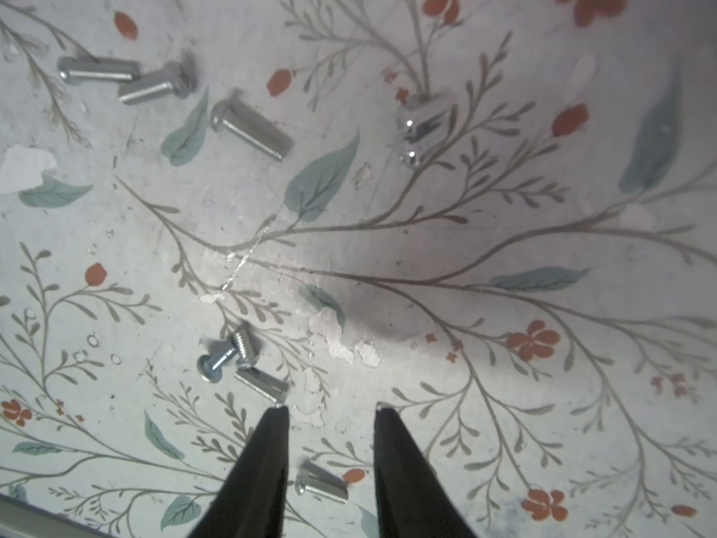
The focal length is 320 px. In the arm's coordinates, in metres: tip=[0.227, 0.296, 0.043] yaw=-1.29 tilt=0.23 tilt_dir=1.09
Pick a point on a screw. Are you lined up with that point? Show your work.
Screw: at (168, 80)
Going straight down, the gripper lands at: (345, 354)
Error right in the image: about -0.055 m
Error up in the image: about 0.091 m
Image right, in the arm's axes = (cos(yaw), sin(yaw)) = (cos(-1.29), sin(-1.29)) = (0.277, -0.961)
Image up, in the arm's axes = (-sin(yaw), cos(yaw)) = (0.961, 0.277)
Move = error right * image right + error up * image up = -0.055 * (0.277, -0.961) + 0.091 * (0.961, 0.277) = (0.072, 0.078) m
Goal = tip + move = (0.227, 0.296) + (0.072, 0.078) = (0.299, 0.374) m
Distance to move = sqrt(0.072^2 + 0.078^2) = 0.106 m
Lined up (within 0.02 m)? 0.106 >= 0.02, so no
